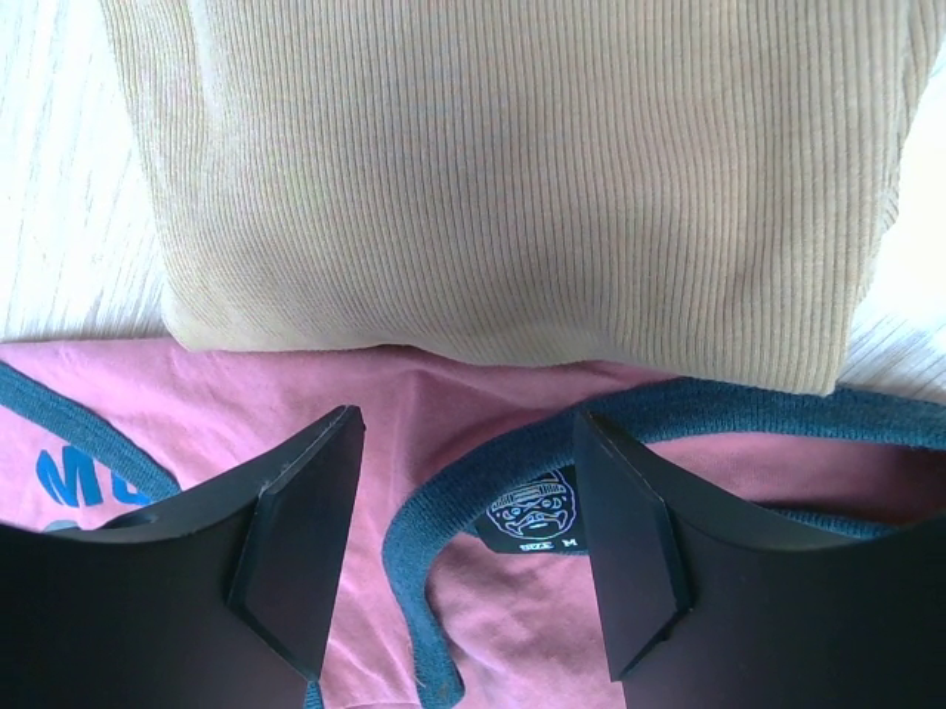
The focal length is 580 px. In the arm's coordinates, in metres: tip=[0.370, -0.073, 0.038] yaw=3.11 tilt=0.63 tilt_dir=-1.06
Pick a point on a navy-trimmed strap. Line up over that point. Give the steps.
Navy-trimmed strap: pixel (682, 406)
Spot straight below the gripper: (484, 401)
Gap right in the picture ≈ 0.052 m
Gap up in the picture ≈ 0.007 m
Picture right, in the arm's axes = (cos(yaw), sin(yaw)) = (cos(3.11), sin(3.11)) = (-1.000, 0.032)
Picture up, in the arm's axes = (-sin(yaw), cos(yaw)) = (-0.032, -1.000)
Move = gap right · picture right + gap up · picture up = 0.052 · (-1.000, 0.032) + 0.007 · (-0.032, -1.000) = (-0.052, -0.005) m
New position = tip + move = (0.370, -0.073) + (-0.052, -0.005) = (0.318, -0.078) m
Length of the move = √((-0.052)² + (-0.005)²) = 0.052 m
Lined up before the move (within 0.02 m)? 0.052 ≥ 0.02, so no
